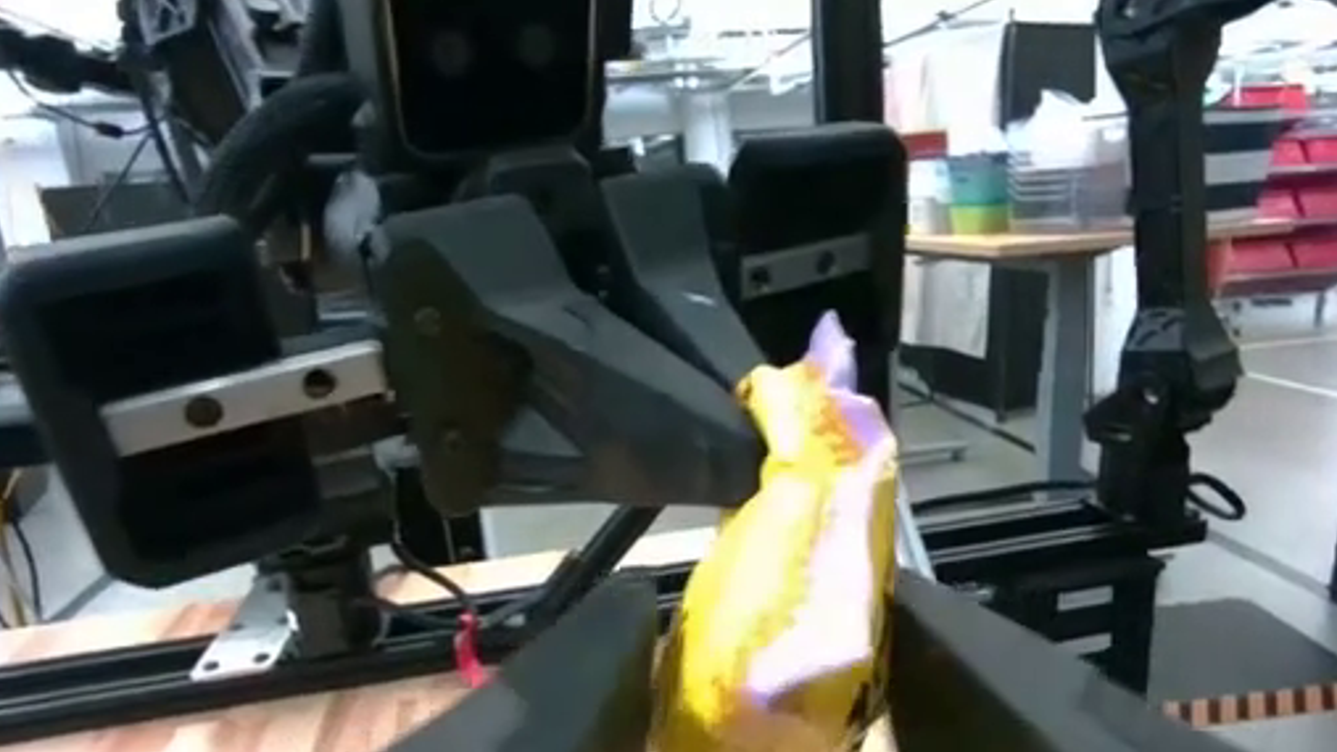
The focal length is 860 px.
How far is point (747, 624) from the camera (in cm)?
9.7
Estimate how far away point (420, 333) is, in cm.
15.3
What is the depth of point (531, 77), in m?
0.181
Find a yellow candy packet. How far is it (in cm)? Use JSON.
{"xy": [768, 679], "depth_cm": 9.2}
